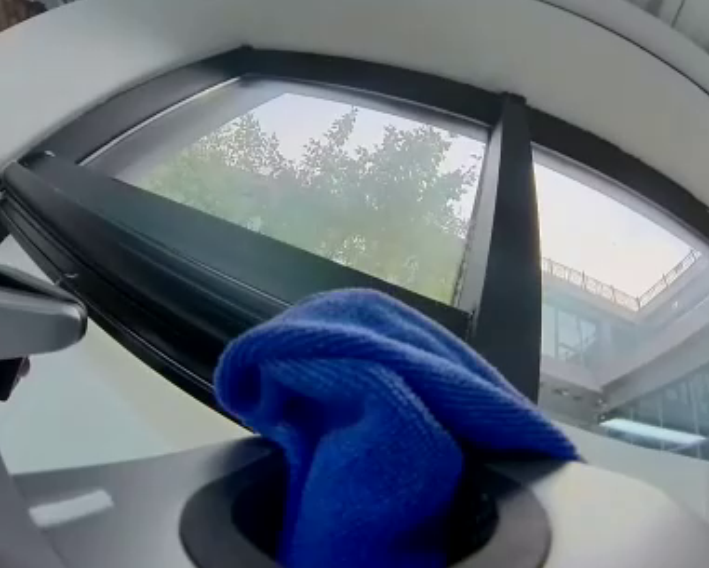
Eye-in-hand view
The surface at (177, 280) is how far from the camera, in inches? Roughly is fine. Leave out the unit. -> 8
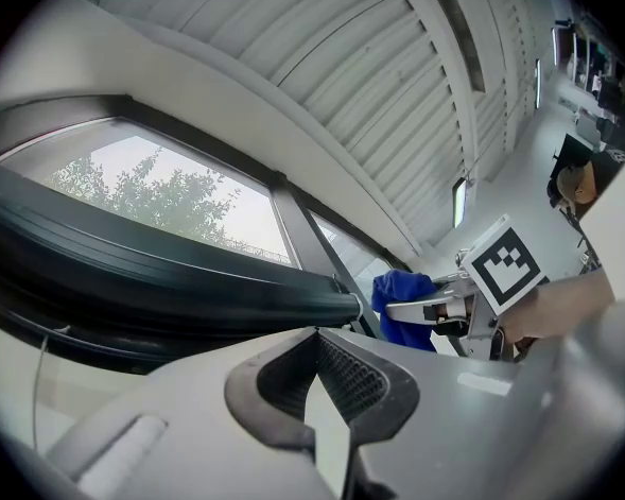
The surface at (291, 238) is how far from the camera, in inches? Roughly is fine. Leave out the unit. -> 22
